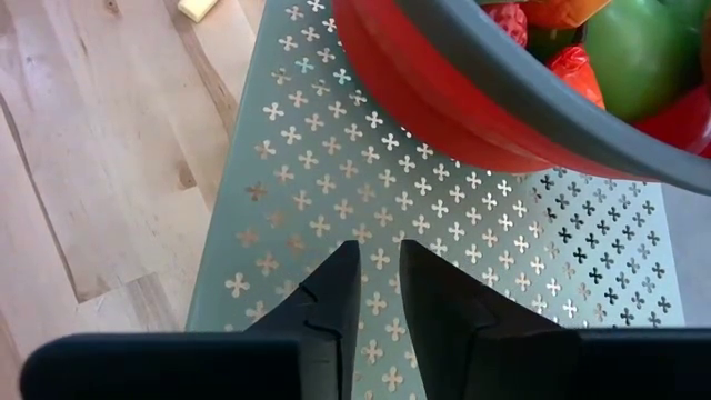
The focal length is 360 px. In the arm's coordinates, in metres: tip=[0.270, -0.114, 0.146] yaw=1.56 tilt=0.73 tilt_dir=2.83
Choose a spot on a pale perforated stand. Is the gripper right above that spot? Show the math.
Pale perforated stand: pixel (446, 222)
Spot straight below the gripper: (366, 269)
Gap right in the image ≈ 0.034 m
Gap up in the image ≈ 0.019 m
Image right, in the arm's axes = (cos(yaw), sin(yaw)) = (cos(1.56), sin(1.56)) = (0.011, 1.000)
Image up, in the arm's axes = (-sin(yaw), cos(yaw)) = (-1.000, 0.011)
Move = gap right × image right + gap up × image up = 0.034 × (0.011, 1.000) + 0.019 × (-1.000, 0.011) = (-0.019, 0.034) m
Target = tip + move = (0.270, -0.114) + (-0.019, 0.034) = (0.251, -0.080) m
Distance to move = √((-0.019)² + 0.034²) = 0.039 m
Lined up (within 0.02 m)? 0.039 ≥ 0.02, so no
